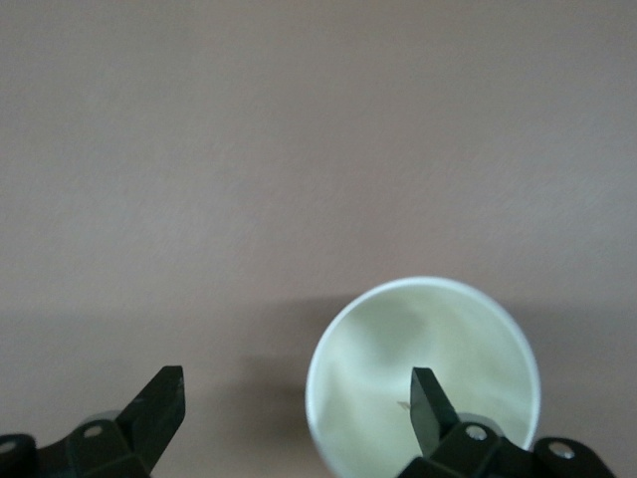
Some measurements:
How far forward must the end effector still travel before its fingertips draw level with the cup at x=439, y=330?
0.042 metres.
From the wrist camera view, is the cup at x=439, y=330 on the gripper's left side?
No
